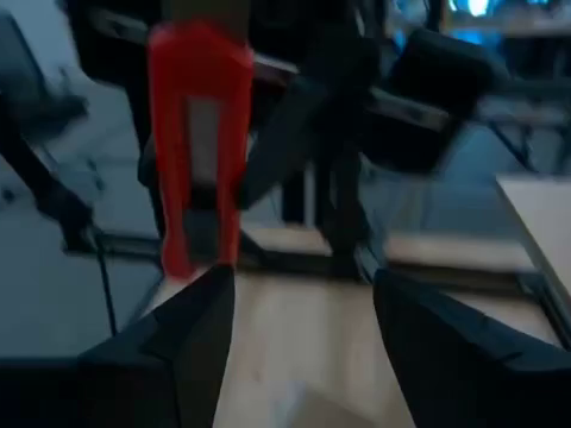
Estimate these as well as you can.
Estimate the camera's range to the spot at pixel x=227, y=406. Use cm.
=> about 55.8 centimetres
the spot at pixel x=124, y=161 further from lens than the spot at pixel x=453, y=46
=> yes
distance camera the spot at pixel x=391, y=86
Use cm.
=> about 16.4 centimetres
